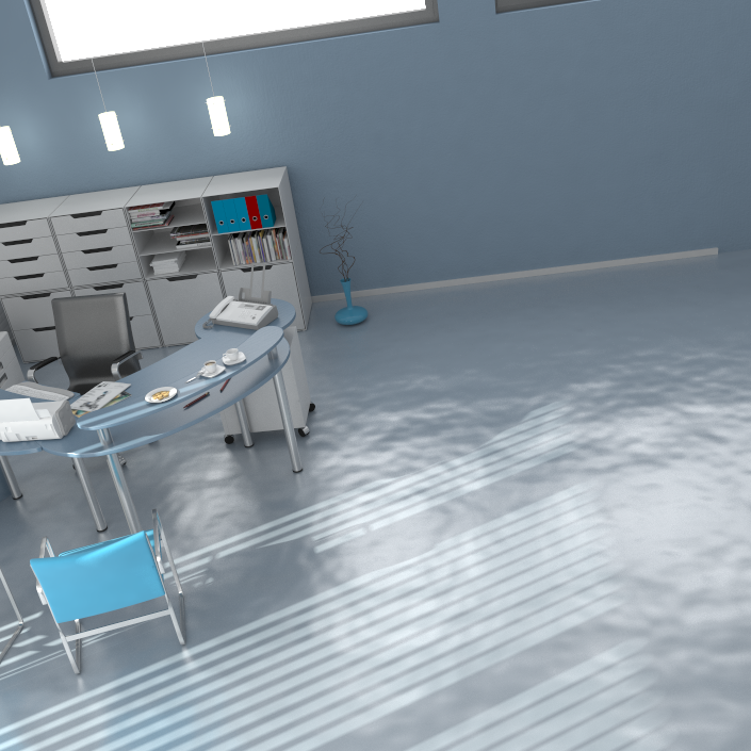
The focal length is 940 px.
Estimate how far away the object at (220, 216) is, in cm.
698.3
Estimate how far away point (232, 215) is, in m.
6.93
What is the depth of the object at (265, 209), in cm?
695.4
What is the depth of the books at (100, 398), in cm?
510.3
